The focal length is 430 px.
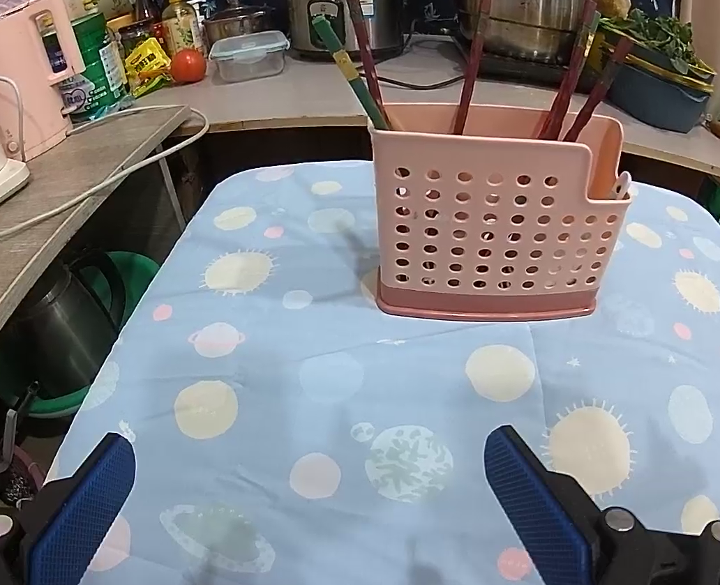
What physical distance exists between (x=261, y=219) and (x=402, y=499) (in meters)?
0.31

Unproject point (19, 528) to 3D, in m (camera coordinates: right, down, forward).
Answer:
(-0.063, 0.045, 0.053)

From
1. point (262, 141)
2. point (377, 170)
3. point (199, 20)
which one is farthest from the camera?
point (199, 20)

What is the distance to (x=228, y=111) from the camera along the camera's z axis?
1.958 feet

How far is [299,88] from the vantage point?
0.66m

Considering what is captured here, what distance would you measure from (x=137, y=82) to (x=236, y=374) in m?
0.77

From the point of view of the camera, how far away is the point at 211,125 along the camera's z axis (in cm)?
56.7

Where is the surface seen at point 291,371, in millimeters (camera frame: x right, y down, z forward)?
(-47, 55, 292)

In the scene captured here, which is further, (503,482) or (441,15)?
(441,15)

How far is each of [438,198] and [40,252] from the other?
13.27 inches

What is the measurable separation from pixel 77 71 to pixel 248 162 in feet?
1.08

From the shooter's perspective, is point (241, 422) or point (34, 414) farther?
point (34, 414)

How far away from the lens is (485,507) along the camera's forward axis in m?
0.22

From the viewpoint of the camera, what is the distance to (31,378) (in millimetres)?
468

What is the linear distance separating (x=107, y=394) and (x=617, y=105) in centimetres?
88.7

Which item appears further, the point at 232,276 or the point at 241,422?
the point at 232,276

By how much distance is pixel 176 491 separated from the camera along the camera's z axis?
224 mm

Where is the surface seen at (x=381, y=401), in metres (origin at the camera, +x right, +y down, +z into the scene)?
(0.015, 0.071, 0.273)

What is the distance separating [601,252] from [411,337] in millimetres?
159

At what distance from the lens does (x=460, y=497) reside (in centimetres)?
22.2

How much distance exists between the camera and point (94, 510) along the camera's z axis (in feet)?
0.24

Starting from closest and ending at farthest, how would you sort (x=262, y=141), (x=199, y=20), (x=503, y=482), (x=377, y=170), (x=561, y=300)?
1. (x=503, y=482)
2. (x=377, y=170)
3. (x=561, y=300)
4. (x=262, y=141)
5. (x=199, y=20)

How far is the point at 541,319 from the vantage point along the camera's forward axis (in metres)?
0.32
